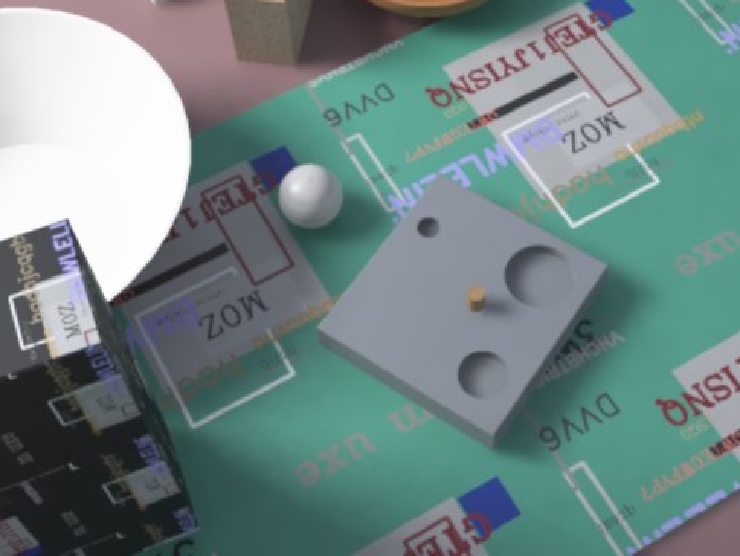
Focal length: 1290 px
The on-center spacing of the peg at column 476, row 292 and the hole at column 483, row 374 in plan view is 2.9 cm.
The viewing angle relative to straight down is 29 deg.
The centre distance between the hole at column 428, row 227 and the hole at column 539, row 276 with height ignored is 4.7 cm.
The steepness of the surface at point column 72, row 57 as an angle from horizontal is 58 deg.
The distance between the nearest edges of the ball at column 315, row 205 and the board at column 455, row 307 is 2.4 cm.
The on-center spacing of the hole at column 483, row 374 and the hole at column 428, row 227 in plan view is 6.5 cm.
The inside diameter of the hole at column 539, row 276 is 2.7 cm.
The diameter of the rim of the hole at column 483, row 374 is 1.9 cm.
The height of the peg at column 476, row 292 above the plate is 0.9 cm.
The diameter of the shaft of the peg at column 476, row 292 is 0.6 cm.
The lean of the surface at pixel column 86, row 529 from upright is 0 deg.
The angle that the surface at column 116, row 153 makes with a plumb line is 34 deg.
